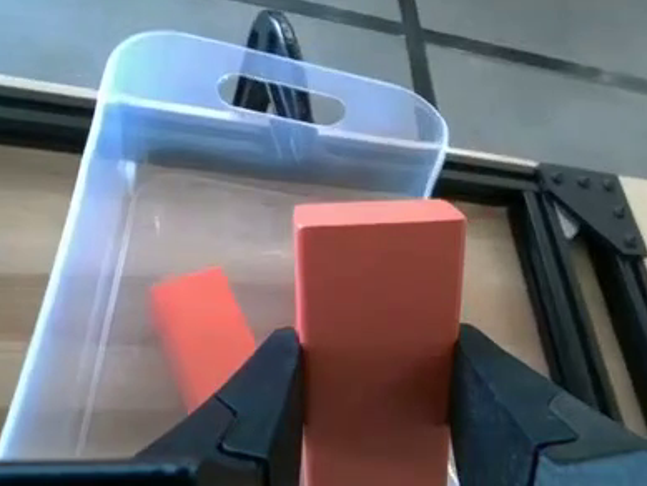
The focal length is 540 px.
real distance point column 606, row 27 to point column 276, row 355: 2842 millimetres
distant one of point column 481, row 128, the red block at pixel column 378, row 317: Point column 481, row 128
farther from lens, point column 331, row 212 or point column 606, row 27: Point column 606, row 27
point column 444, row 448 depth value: 102 millimetres
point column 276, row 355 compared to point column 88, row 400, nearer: Point column 276, row 355
